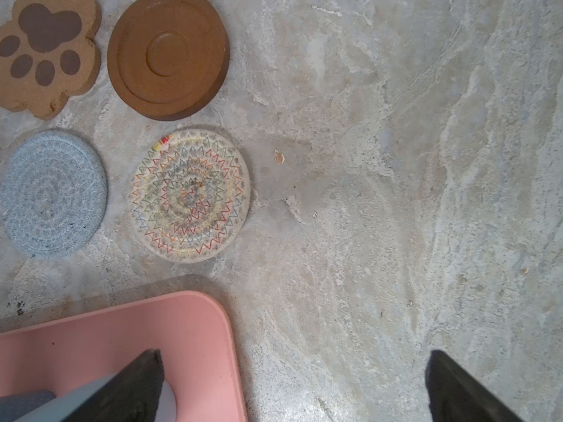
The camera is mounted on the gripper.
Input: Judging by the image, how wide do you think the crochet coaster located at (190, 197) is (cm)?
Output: 10.4 centimetres
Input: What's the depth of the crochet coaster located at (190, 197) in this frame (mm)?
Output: 229 millimetres
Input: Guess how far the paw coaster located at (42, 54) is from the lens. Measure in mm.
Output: 258 millimetres
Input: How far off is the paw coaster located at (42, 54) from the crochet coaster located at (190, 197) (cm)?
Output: 20.0 centimetres
